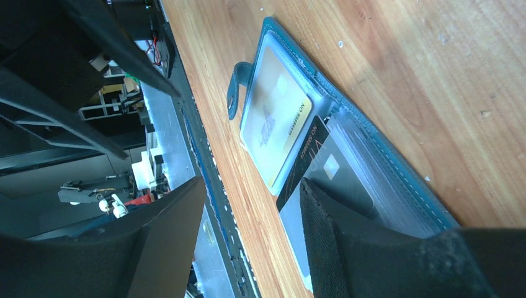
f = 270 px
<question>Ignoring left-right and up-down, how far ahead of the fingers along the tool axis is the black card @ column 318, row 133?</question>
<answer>1.0 cm.</answer>
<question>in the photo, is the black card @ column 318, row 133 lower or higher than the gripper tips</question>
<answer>Higher.</answer>
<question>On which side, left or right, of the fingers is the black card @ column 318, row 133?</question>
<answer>Right.</answer>
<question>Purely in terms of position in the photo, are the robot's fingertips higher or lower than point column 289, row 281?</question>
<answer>Higher.</answer>
